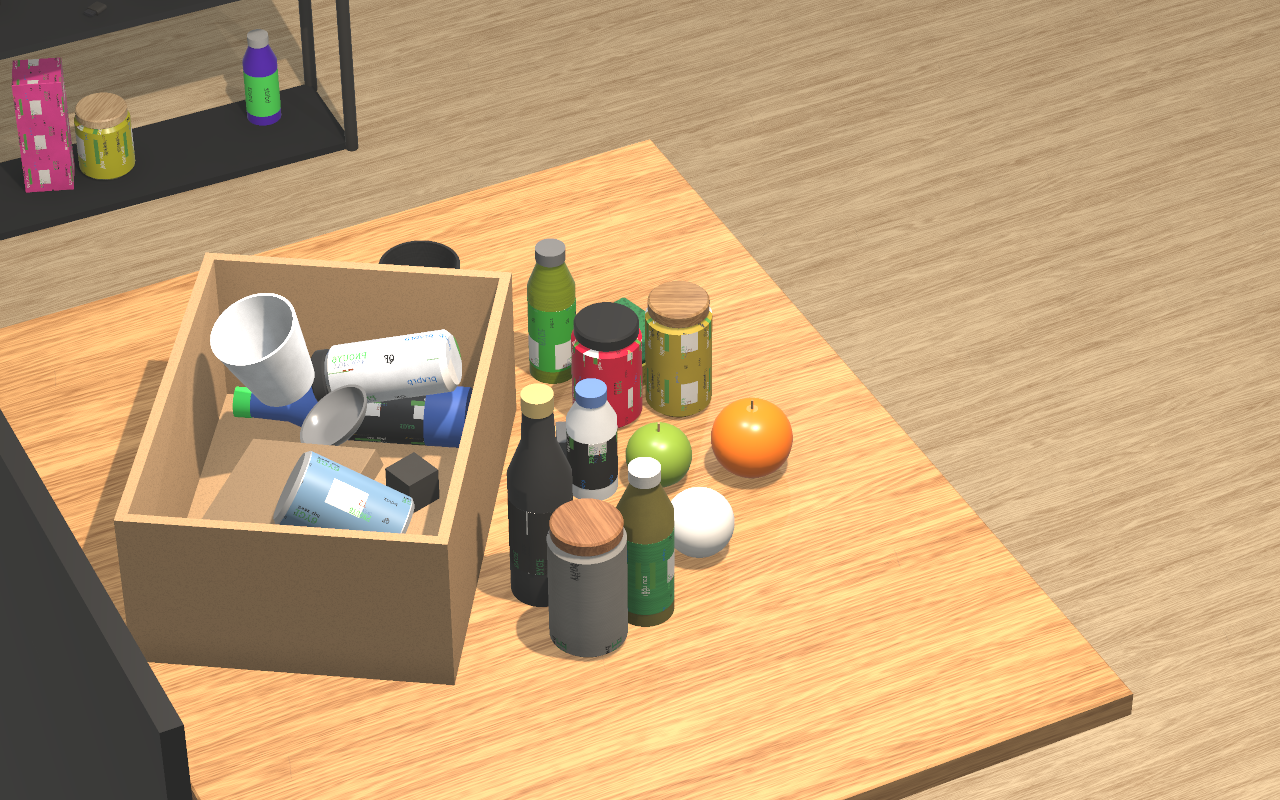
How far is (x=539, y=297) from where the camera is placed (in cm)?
370.6

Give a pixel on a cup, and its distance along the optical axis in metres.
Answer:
(264, 348), 3.619 metres

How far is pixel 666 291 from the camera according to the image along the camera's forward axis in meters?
3.677

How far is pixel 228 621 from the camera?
341.3 cm

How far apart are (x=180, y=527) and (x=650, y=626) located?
1.481 feet

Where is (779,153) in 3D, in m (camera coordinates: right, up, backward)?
(0.198, 0.349, -5.348)

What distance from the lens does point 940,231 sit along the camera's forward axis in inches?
204.78

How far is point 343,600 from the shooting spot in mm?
3381

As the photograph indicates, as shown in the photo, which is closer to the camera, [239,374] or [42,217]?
[239,374]

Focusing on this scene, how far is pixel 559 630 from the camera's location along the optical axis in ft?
11.300

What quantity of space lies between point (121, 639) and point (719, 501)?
0.757 m

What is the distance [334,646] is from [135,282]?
1.794 metres

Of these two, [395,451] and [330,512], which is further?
[395,451]

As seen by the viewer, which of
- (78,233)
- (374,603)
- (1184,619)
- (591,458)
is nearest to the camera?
(374,603)

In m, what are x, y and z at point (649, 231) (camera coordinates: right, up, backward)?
(0.010, 0.177, -3.969)

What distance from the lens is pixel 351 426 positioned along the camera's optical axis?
11.650 ft

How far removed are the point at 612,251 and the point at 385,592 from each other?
2.261 feet

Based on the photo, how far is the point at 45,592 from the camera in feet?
10.267
